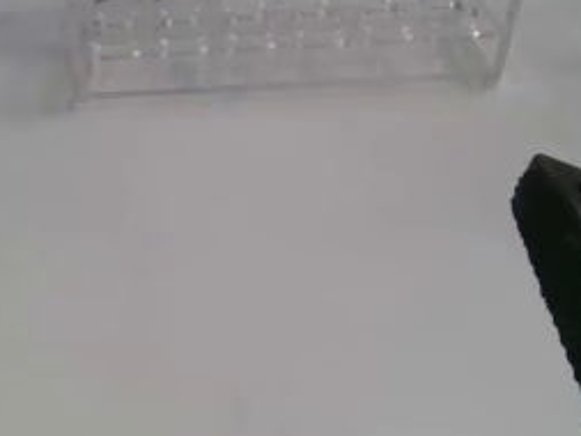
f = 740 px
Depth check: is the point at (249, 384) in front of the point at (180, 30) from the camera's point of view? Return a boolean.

True

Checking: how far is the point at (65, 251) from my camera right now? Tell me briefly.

Approximately 31.5 cm.

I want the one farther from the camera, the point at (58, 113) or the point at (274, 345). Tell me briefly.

The farther one is the point at (58, 113).

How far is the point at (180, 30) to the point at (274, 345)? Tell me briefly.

That's roughly 18.5 cm.

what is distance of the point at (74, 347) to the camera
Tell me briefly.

I'd say 27.8 cm.

